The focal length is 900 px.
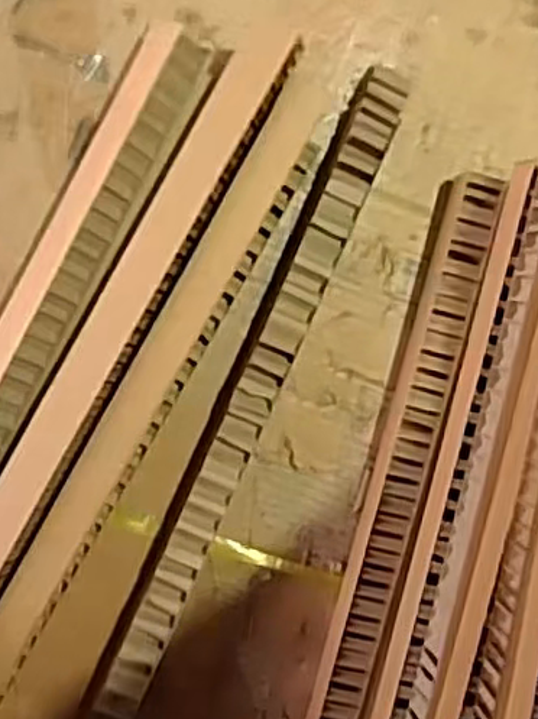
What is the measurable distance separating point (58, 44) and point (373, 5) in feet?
0.607

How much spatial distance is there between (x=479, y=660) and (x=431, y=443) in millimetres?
129

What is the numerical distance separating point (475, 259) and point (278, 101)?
0.147 metres

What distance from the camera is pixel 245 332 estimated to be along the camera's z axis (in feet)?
1.800

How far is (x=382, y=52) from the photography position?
0.548 m

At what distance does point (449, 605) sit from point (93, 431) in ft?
0.736

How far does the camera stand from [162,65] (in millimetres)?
489

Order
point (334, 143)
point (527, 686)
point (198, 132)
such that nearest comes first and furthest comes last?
point (527, 686), point (198, 132), point (334, 143)

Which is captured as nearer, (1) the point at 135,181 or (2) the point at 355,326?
(1) the point at 135,181

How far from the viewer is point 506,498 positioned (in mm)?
484

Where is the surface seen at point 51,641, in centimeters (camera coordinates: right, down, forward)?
(-13.0, 16.8, 53.0)

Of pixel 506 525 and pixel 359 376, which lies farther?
pixel 359 376

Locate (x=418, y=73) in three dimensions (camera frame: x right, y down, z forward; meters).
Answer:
(0.090, -0.172, 0.555)

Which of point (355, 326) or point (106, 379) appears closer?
point (106, 379)

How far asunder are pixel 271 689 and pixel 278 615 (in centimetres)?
4.9

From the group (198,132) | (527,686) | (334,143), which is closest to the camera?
(527,686)

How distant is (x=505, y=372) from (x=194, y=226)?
19.1 cm

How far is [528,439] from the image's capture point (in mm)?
475

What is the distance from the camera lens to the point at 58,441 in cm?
48.4

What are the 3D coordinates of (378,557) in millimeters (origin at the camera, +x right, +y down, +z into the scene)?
(66, 120, 546)

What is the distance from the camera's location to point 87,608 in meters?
0.535

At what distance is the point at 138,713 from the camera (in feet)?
1.765

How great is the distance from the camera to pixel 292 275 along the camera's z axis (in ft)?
1.724
